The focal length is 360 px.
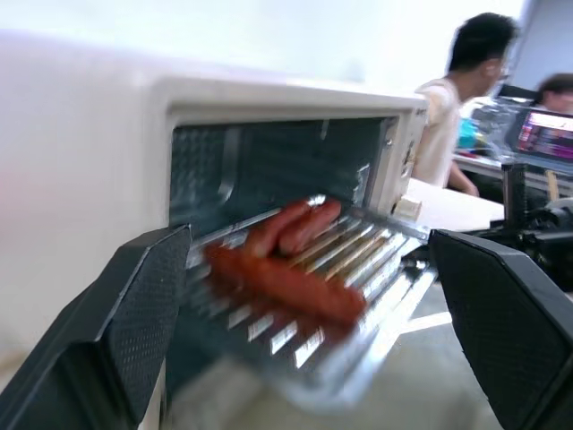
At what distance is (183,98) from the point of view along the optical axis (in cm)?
12.2

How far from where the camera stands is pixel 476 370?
7.6 centimetres

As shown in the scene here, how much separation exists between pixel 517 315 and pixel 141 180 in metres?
0.121

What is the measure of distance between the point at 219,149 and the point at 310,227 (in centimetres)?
18.0

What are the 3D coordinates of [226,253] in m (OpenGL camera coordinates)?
(-0.044, -0.028, -0.264)

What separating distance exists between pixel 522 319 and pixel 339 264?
0.207 metres

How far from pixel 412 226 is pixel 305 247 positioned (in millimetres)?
120

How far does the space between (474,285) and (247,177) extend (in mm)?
391

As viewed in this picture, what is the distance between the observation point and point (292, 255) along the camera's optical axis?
0.278 meters

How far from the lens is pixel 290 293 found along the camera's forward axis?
0.726ft

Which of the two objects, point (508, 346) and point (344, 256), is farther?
point (344, 256)

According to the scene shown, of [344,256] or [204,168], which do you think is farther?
[204,168]

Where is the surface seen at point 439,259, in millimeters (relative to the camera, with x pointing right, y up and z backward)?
(43, -12, -99)

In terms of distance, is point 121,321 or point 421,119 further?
point 421,119

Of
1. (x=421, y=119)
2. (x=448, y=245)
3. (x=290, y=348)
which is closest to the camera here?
(x=448, y=245)

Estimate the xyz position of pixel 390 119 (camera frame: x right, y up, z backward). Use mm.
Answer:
(109, 101, -367)

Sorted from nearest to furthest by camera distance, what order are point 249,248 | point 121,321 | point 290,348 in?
1. point 121,321
2. point 290,348
3. point 249,248

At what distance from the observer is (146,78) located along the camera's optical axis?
121 mm

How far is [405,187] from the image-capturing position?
1.479 ft

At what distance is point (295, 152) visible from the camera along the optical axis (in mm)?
427

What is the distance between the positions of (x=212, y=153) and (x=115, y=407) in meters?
0.371

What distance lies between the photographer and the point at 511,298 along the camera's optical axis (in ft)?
0.224

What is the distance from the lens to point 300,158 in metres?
0.426
